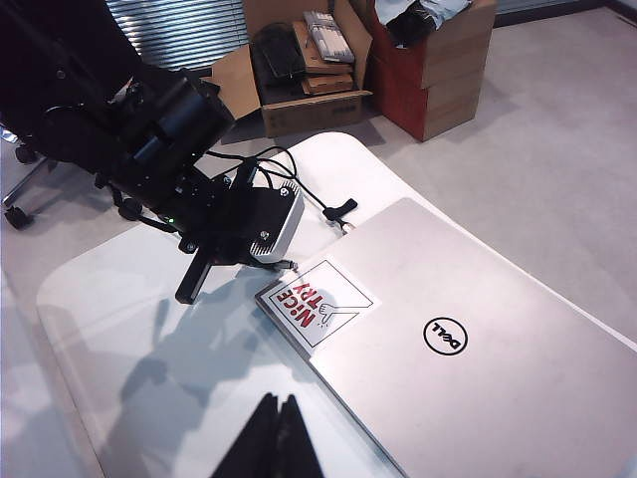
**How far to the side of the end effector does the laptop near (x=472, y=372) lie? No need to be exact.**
The horizontal offset in the image from the tool tip to the laptop is 135 millimeters right.

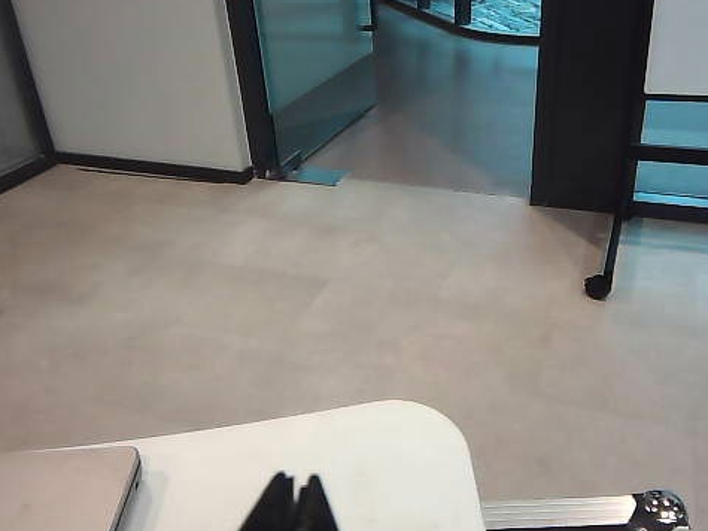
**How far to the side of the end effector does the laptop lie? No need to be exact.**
The horizontal offset in the image from the tool tip to the laptop is 178 millimeters left.

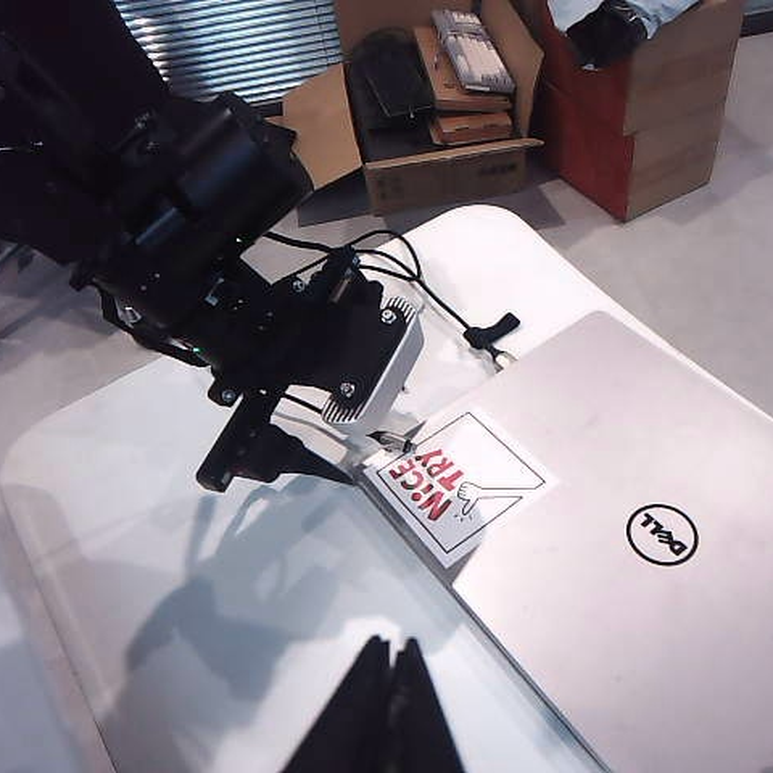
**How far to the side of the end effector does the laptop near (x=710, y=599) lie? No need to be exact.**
The horizontal offset in the image from the tool tip to the laptop is 138 millimeters right.

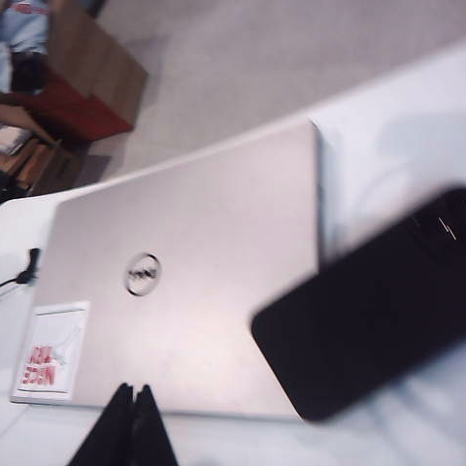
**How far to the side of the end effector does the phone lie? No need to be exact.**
The horizontal offset in the image from the tool tip to the phone is 127 millimeters right.

